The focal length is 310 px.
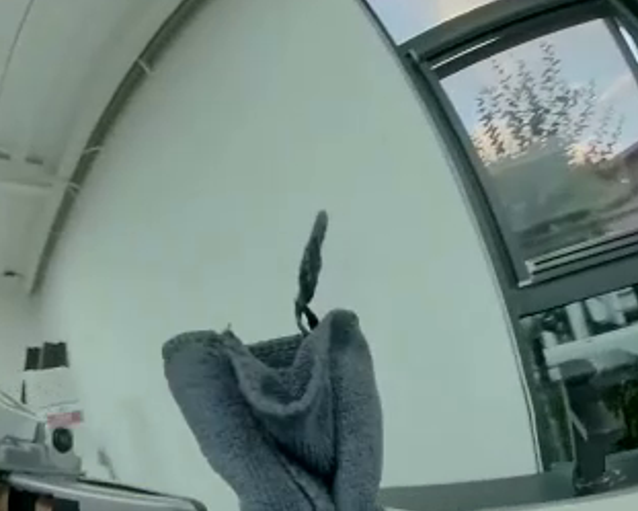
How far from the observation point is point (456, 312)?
0.53 metres

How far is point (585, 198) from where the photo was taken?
688 mm

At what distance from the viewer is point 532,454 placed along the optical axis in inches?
15.31

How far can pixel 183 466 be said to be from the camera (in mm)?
979

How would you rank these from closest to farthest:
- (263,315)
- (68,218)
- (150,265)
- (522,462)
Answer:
(522,462), (263,315), (150,265), (68,218)

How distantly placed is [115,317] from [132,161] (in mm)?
779

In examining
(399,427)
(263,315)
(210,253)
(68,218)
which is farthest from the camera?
(68,218)

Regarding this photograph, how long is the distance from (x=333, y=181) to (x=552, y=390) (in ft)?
2.68

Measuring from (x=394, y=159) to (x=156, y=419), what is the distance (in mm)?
1296

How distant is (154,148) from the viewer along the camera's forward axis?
1.35m

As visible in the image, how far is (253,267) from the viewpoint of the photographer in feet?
2.79

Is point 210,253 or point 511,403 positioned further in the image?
point 210,253

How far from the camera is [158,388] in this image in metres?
1.10

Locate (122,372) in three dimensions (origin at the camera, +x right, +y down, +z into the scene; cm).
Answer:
(-99.2, 51.9, 132.6)

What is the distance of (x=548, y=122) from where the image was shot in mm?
781

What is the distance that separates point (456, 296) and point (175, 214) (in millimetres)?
1013

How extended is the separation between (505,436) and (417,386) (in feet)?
0.62

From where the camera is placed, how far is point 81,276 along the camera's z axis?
71.86 inches

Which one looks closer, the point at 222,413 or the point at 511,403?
the point at 222,413

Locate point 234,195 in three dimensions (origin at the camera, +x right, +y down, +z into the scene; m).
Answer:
(-0.247, -0.182, 0.946)

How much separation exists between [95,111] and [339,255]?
1867mm

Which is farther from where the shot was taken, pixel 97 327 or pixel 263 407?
pixel 97 327

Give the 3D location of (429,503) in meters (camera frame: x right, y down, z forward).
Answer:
(0.188, 0.402, 0.384)
